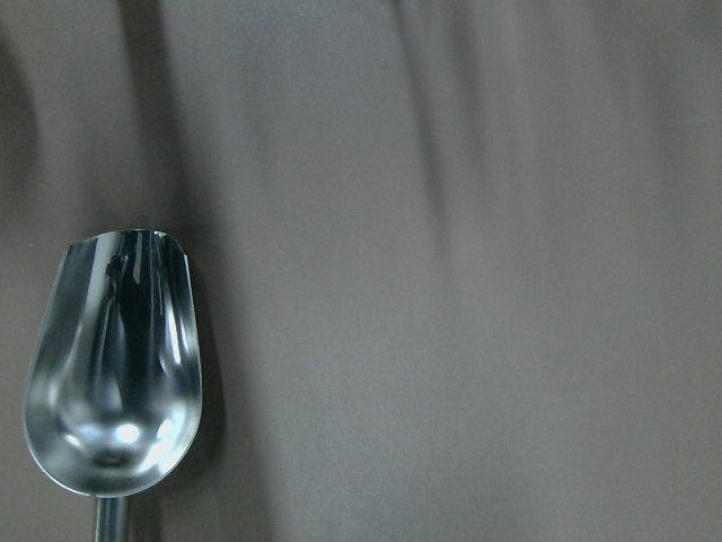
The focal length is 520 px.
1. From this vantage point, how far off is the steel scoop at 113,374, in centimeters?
29.5 centimeters
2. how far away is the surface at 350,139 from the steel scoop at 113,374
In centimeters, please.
19.4 centimeters
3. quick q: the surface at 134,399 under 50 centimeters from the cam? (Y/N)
Y
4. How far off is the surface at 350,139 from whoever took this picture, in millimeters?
319 millimeters
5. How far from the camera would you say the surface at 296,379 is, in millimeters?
330 millimeters
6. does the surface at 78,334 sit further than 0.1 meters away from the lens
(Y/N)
Y
